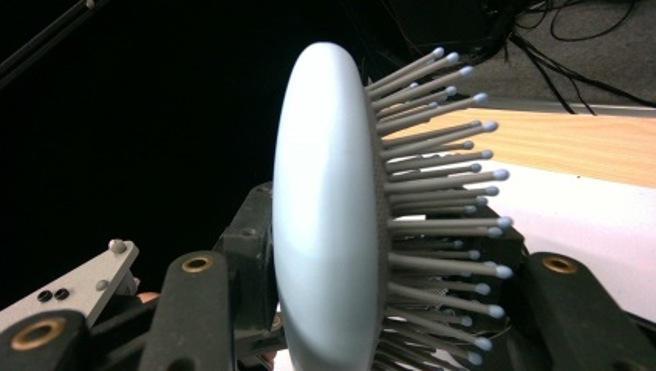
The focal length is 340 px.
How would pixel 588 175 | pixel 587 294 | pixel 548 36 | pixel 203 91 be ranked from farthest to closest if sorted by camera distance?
1. pixel 548 36
2. pixel 203 91
3. pixel 588 175
4. pixel 587 294

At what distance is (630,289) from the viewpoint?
0.24m

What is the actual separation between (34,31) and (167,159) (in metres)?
0.39

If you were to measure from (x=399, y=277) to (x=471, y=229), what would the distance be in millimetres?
19

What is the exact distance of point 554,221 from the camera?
300mm

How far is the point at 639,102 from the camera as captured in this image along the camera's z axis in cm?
100.7

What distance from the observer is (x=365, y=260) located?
6.0 cm

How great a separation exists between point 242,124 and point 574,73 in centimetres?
118.8

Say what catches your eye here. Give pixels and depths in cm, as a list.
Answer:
- bristles [432, 192]: 7.8 cm

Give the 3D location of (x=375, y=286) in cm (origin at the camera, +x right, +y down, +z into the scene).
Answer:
(0.9, 1.9, 6.2)

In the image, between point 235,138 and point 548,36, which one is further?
point 548,36

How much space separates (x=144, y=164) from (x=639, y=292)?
1.00 metres

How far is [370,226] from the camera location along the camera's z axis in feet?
0.20

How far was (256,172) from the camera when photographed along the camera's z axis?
119.9 cm

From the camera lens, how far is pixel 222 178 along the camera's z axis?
1.10m

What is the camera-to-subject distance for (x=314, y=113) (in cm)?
6.4

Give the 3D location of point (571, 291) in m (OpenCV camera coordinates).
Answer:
(0.046, 0.020, 0.062)

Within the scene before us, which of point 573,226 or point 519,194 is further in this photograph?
point 519,194
